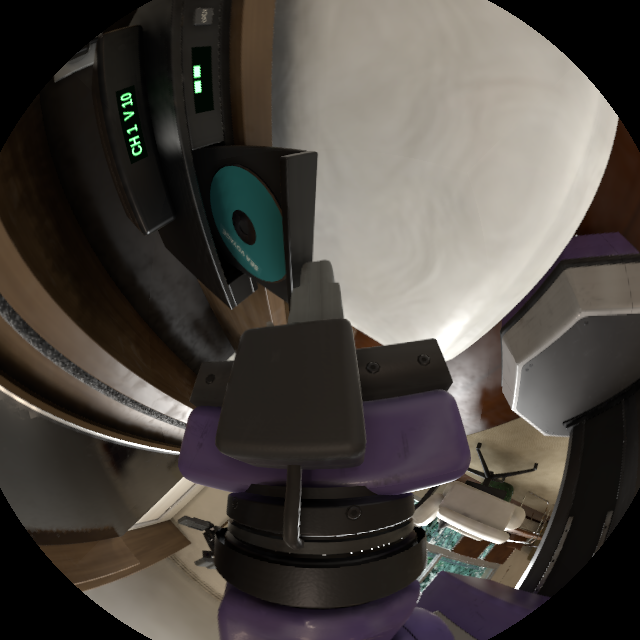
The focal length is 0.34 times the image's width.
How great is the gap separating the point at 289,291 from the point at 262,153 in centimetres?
10.0

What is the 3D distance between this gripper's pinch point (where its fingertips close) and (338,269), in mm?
106

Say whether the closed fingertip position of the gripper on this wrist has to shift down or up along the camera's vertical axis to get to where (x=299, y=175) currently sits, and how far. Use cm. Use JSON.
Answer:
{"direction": "up", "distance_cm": 4.3}

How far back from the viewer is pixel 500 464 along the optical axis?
2.855 ft

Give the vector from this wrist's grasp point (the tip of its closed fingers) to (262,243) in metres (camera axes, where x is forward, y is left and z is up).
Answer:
(0.014, 0.048, 0.033)

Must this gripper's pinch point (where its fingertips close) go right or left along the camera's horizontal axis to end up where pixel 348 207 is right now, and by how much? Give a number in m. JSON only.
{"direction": "right", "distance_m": 0.027}

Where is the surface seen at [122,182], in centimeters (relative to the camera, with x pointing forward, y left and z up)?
(11.0, 18.0, 12.5)

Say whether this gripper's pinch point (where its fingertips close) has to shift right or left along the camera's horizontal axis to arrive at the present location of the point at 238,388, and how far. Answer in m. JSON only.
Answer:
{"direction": "left", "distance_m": 0.018}

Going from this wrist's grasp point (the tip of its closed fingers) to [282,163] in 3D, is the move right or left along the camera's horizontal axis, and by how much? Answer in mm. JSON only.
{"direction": "left", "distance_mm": 17}

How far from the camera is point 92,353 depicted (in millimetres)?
104

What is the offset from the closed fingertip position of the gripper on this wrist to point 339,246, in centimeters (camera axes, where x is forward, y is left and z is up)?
(7.2, -2.2, 4.9)

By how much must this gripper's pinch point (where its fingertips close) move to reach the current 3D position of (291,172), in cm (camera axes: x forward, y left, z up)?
(-6.7, 1.3, 4.1)

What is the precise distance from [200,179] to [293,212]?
0.148 metres

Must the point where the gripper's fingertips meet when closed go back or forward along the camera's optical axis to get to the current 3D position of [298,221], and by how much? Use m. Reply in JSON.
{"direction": "back", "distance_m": 0.039}

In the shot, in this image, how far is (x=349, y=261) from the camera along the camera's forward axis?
0.766 feet

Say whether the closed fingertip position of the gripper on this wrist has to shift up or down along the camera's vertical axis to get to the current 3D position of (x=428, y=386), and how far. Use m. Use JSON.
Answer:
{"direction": "down", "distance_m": 0.051}

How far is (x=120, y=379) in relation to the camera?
13.8cm

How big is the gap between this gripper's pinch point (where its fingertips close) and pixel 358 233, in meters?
0.078

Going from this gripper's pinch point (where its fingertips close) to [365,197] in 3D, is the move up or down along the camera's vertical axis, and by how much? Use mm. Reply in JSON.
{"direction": "up", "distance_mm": 75}

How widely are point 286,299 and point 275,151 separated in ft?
0.446
